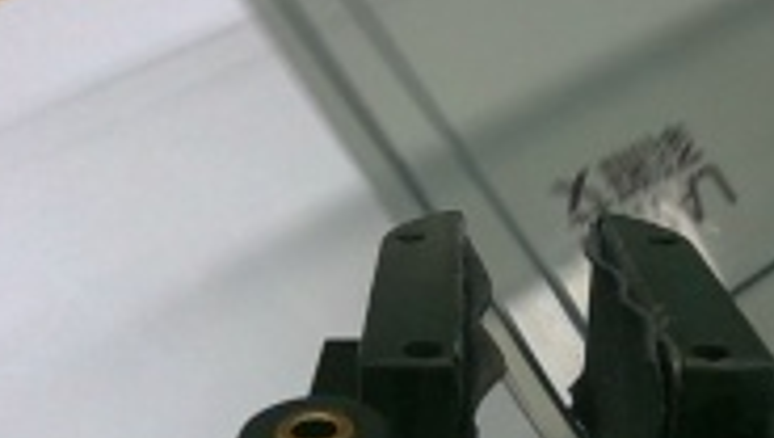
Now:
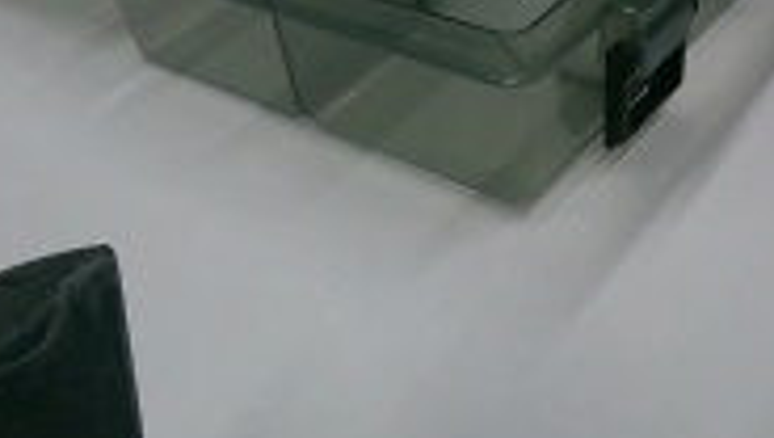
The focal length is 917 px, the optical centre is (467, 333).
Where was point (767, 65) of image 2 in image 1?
out of view
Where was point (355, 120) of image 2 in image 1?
out of view
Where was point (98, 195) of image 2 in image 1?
out of view
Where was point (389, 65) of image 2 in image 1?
out of view
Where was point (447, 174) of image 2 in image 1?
out of view
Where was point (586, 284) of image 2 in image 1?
out of view
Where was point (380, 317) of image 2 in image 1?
out of view
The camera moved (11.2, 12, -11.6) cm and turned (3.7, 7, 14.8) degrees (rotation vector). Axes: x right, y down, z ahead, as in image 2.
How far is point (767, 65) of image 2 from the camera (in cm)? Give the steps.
In image 1: out of view, so can't triangulate
Estimated depth ≈ 22.0 cm
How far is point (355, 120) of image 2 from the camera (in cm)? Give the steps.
In image 1: out of view, so can't triangulate
Estimated depth ≈ 20.6 cm
